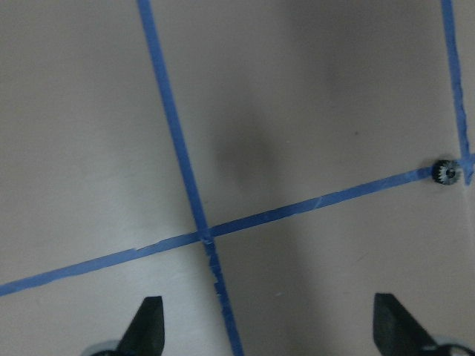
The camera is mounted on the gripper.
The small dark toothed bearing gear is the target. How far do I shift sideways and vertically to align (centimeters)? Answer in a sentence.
Aligning the claw with the small dark toothed bearing gear in the gripper's own frame takes 17 cm to the right and 5 cm up.
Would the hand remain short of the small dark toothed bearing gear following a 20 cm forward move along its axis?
no
